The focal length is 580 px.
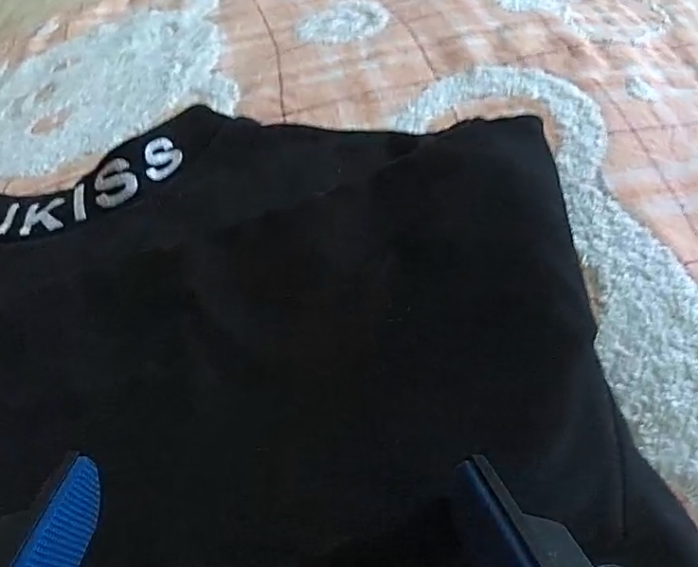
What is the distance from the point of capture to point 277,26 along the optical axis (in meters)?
0.36

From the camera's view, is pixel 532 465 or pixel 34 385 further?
pixel 34 385

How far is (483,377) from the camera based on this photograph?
0.501 feet

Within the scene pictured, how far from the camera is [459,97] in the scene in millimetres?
268

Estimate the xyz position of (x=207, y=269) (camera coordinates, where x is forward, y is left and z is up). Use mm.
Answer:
(199, 49, 5)

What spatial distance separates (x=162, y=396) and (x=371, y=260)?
0.08 m

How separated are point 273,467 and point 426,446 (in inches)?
1.63

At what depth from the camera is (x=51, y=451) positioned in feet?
0.52

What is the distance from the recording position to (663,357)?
0.16 metres

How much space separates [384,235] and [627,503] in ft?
0.38

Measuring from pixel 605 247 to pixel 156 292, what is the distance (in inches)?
6.32

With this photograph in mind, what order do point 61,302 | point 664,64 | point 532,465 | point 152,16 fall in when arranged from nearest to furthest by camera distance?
point 532,465, point 61,302, point 664,64, point 152,16

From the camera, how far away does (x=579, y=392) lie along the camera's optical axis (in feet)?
0.46

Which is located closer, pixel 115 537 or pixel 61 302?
pixel 115 537

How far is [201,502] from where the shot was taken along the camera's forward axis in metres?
0.14

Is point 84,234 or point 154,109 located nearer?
point 84,234

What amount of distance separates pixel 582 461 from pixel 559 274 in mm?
57

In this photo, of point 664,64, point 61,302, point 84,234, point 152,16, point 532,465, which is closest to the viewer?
point 532,465

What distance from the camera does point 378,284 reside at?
18.3 cm

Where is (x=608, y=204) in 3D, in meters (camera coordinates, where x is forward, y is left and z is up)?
(0.208, -0.101, 0.031)

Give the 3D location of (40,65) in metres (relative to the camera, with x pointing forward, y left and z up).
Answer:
(0.389, 0.237, 0.177)

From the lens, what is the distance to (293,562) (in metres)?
0.13
